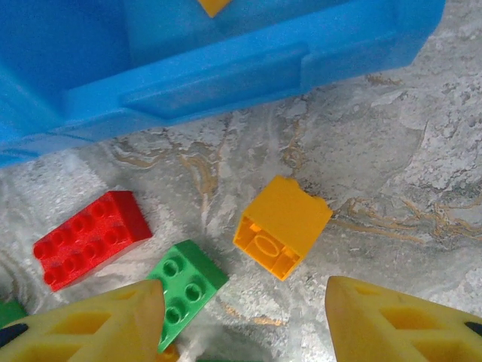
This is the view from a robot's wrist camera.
**If you stood in front of the camera facing into its lens, which hand would be on the side of the blue tray at <94, 71>: left or right?**
Right

**Which vertical rule-of-thirds line is the blue tray at <94, 71> farther from: right or left?**
Right

